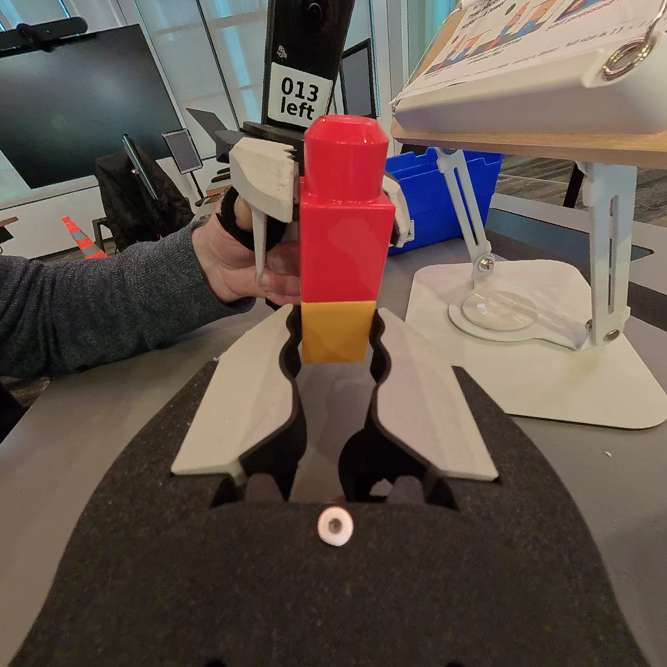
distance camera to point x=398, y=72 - 4.0 m.
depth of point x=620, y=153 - 0.1 m.
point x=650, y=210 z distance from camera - 1.9 m.
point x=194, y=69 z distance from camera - 3.8 m.
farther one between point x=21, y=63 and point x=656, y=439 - Point x=21, y=63.
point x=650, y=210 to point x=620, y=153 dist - 2.8 m.
